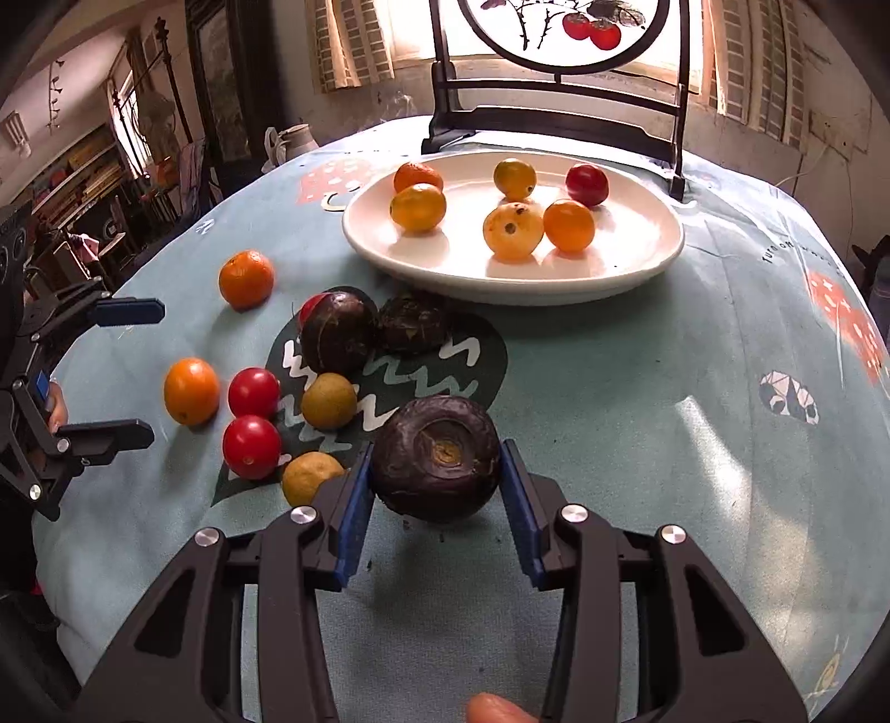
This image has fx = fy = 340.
Is it true that the yellow fruit at 304,475 is anywhere but the left half of the image?
no

Suppose the image is mirrored so that its top and bottom trade places. Is the white plate at 638,237 then on the left or right side?
right

With x increasing rightward, is the step dx from the yellow fruit at 304,475 to the image centre positive?
yes

